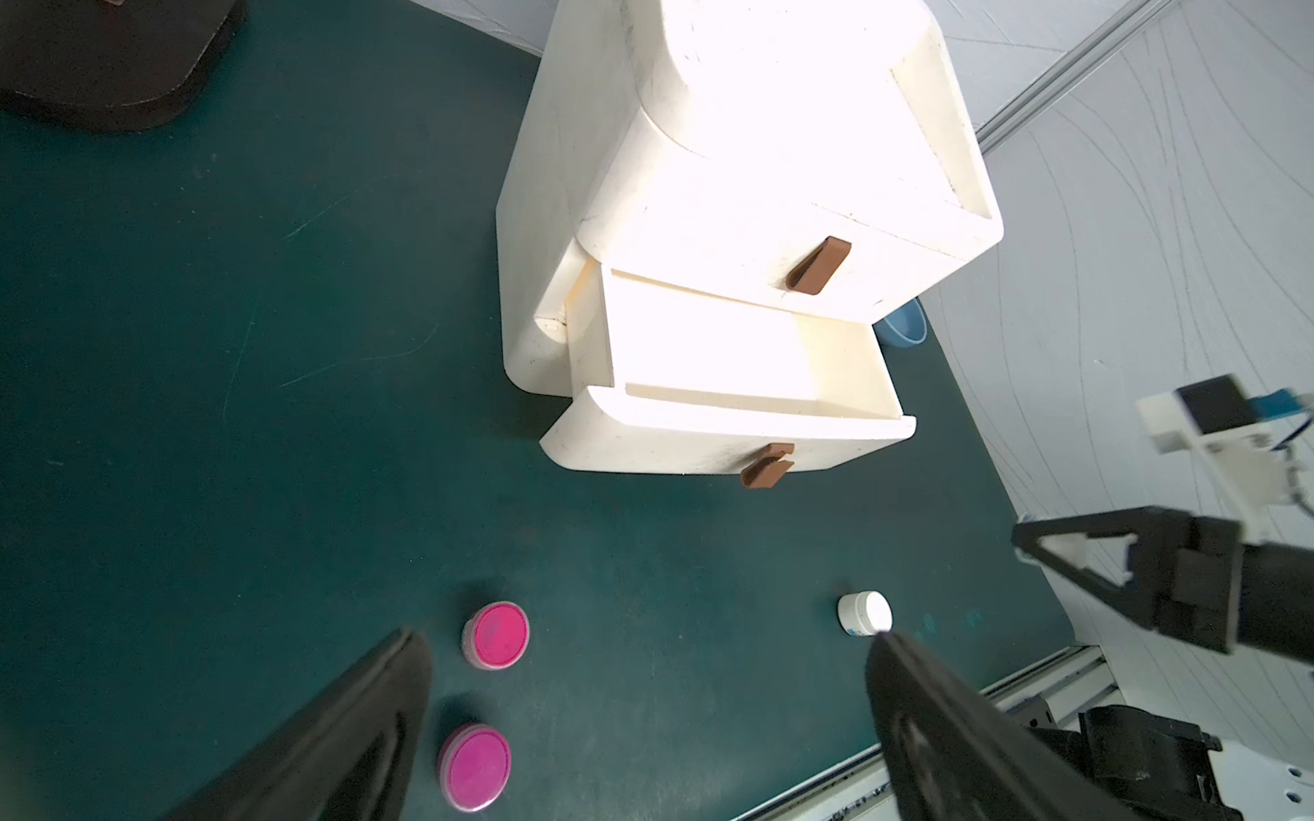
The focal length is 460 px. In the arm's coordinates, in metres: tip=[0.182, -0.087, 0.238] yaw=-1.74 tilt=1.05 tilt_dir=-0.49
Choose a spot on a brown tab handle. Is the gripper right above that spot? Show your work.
Brown tab handle: at (818, 266)
Going straight down, the gripper lands at: (466, 665)
Offset right in the image ~ 0.128 m
Offset up in the image ~ 0.188 m
Image right, in the arm's axes = (cos(yaw), sin(yaw)) = (cos(-1.74), sin(-1.74)) = (-0.168, -0.986)
Image up, in the arm's axes = (-sin(yaw), cos(yaw)) = (0.986, -0.168)
Move = offset right * image right + offset up * image up = 0.128 * (-0.168, -0.986) + 0.188 * (0.986, -0.168) = (0.164, -0.158) m
New position = tip + move = (0.182, -0.087) + (0.164, -0.158) = (0.346, -0.245) m
Distance to move = sqrt(0.164**2 + (-0.158)**2) = 0.228 m
Lined up (within 0.02 m)? 0.228 >= 0.02, so no
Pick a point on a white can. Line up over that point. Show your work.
White can: at (864, 608)
Going straight down, the gripper lands at: (466, 665)
Offset right in the image ~ 0.328 m
Offset up in the image ~ 0.041 m
Image right, in the arm's axes = (cos(yaw), sin(yaw)) = (cos(-1.74), sin(-1.74)) = (-0.168, -0.986)
Image up, in the arm's axes = (-sin(yaw), cos(yaw)) = (0.986, -0.168)
Move = offset right * image right + offset up * image up = 0.328 * (-0.168, -0.986) + 0.041 * (0.986, -0.168) = (-0.015, -0.330) m
New position = tip + move = (0.182, -0.087) + (-0.015, -0.330) = (0.167, -0.417) m
Distance to move = sqrt((-0.015)**2 + (-0.330)**2) = 0.330 m
Lined up before moving (within 0.02 m)? 0.330 >= 0.02, so no
